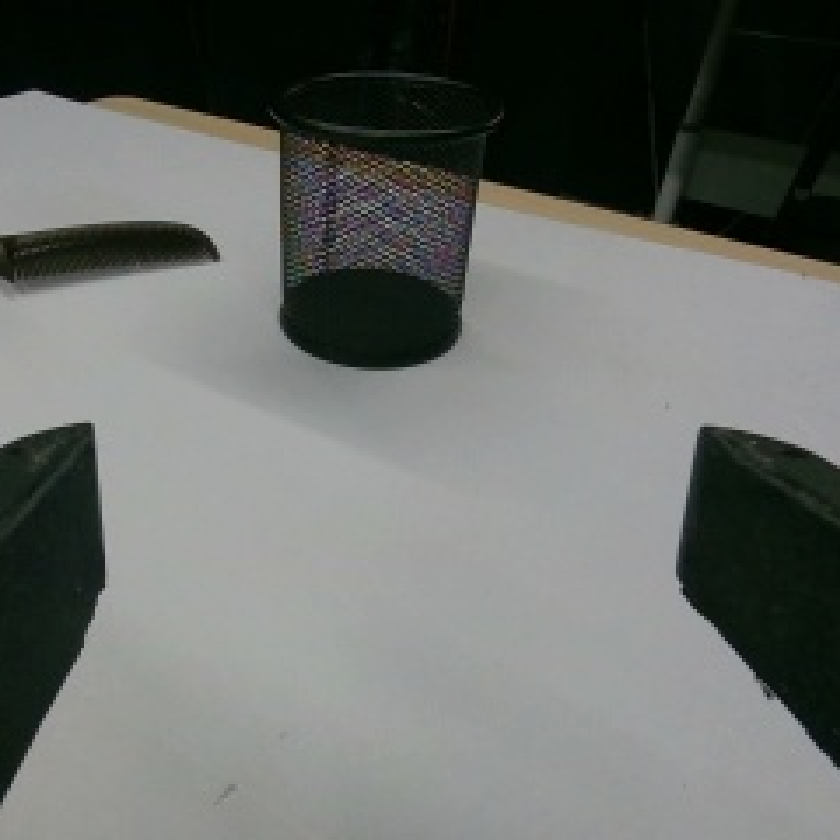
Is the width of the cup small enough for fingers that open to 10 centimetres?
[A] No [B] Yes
B

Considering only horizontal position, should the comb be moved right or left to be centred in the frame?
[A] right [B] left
A

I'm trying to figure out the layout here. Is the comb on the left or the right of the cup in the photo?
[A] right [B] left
B

